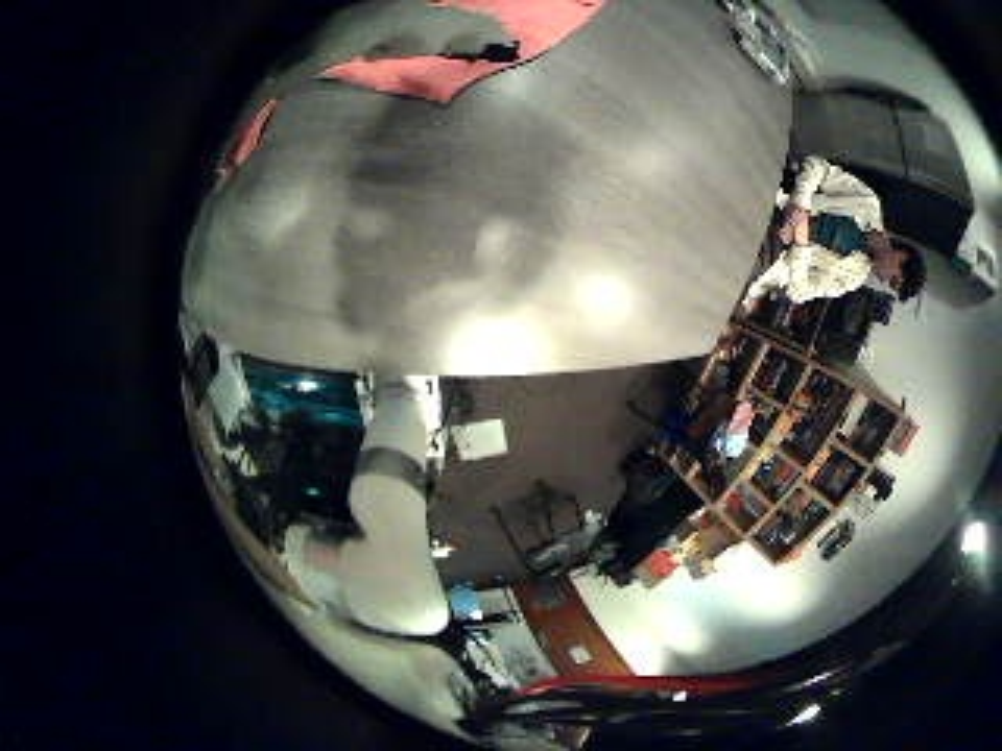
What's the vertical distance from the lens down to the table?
26.1 cm
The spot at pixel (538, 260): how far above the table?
0.0 cm
